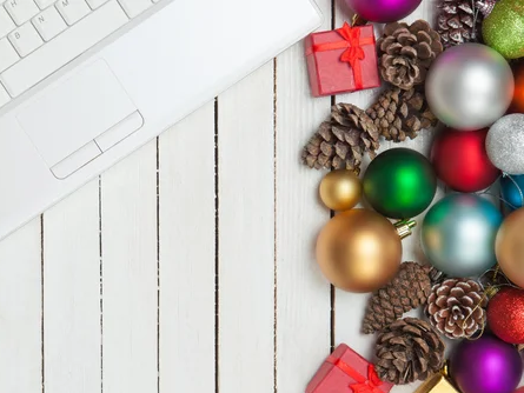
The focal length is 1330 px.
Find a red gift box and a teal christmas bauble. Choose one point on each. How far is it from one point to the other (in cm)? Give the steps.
Red gift box: pixel (349, 387), depth ~ 89.4 cm
Teal christmas bauble: pixel (462, 235), depth ~ 86.7 cm
Offset across the image ~ 12.4 cm
Depth offset = 89.4 - 86.7 = 2.7 cm
Distance = sqrt(offset across the image**2 + depth offset**2) = sqrt(12.4**2 + 2.7**2) = 12.7 cm
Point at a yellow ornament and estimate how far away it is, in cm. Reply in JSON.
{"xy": [360, 250], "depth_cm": 86.2}
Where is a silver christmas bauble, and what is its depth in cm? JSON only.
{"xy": [470, 86], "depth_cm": 85.2}
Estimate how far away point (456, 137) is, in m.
0.879
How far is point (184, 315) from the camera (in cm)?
91.3
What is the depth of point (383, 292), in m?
0.895
